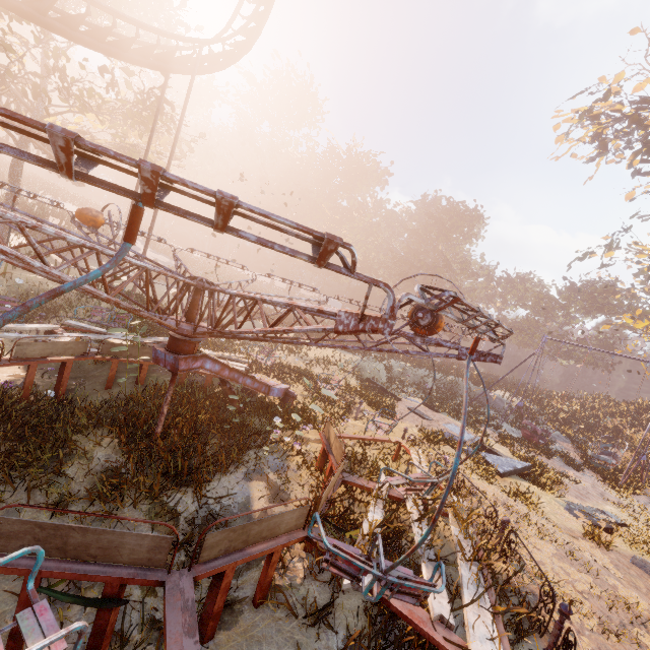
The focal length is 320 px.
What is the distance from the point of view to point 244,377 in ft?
27.0

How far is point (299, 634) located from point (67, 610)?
2.54m

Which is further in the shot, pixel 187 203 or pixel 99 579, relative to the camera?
pixel 187 203

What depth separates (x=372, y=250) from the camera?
69.9 meters

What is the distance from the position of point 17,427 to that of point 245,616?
549 centimetres

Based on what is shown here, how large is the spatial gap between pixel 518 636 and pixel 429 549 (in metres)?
1.72

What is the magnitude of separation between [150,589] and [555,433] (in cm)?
2591

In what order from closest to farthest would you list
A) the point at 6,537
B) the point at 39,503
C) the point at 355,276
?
the point at 355,276 < the point at 6,537 < the point at 39,503

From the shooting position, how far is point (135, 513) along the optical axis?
483 centimetres

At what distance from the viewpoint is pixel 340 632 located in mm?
3945

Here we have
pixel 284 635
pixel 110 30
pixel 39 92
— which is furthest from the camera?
pixel 39 92

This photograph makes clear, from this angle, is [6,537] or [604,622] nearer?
[6,537]

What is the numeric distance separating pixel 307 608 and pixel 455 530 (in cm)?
275

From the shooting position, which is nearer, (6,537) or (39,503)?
(6,537)

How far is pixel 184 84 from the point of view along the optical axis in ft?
154

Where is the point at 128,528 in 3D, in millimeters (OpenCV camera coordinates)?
(-2695, 2793, 4457)

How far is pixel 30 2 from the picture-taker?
397 inches

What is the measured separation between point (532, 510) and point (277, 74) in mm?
73098

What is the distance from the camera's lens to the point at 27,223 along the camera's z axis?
2.24m

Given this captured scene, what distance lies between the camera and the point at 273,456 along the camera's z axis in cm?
749

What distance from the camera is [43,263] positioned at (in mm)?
2492

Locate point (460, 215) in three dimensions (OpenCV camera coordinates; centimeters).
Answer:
(2375, -1913, 5694)

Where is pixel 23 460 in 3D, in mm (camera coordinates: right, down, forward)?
(-4883, 2198, 5270)
